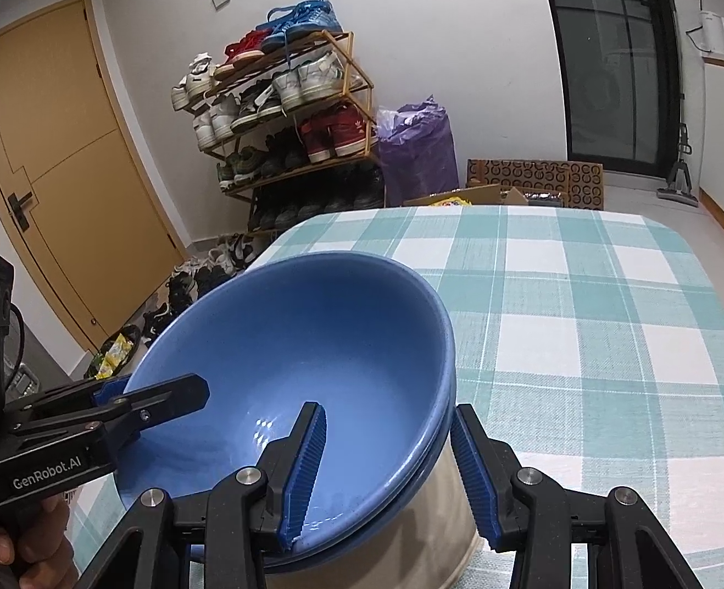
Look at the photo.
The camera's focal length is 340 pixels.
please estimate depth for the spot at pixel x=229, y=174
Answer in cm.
around 119.8 centimetres
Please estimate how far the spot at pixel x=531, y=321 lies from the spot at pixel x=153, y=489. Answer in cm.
around 32.0 centimetres
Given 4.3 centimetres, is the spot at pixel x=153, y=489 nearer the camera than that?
nope
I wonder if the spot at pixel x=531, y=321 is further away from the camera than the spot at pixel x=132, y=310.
nope
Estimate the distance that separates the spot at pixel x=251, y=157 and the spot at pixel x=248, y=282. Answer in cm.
around 116.3 centimetres
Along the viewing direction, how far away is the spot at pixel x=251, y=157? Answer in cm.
around 117.8 centimetres
